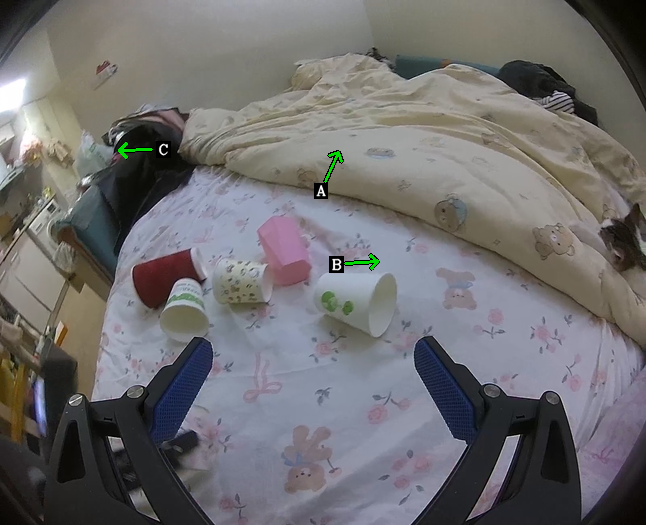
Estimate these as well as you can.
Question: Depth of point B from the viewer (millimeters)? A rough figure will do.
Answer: 333 millimetres

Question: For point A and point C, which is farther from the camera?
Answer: point C

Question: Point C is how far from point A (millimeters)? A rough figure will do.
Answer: 1081 millimetres

